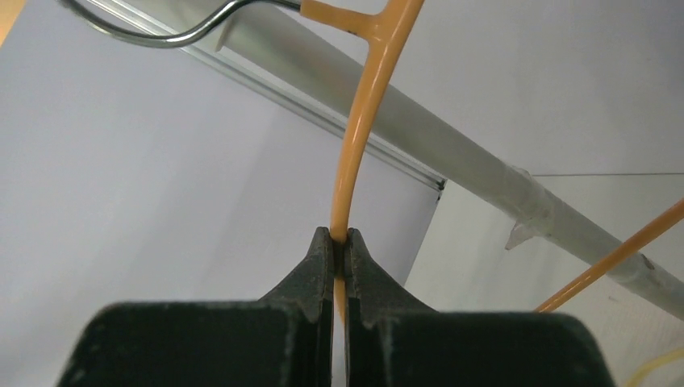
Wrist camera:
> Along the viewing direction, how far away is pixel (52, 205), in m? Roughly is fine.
Approximately 0.67 m.
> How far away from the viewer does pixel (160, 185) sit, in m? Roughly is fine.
0.73 m, roughly.
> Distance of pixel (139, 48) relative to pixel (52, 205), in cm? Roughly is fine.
It comes to 36 cm.
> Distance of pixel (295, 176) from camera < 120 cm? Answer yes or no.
yes
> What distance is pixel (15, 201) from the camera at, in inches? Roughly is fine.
26 in.
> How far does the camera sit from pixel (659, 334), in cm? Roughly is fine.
39 cm.
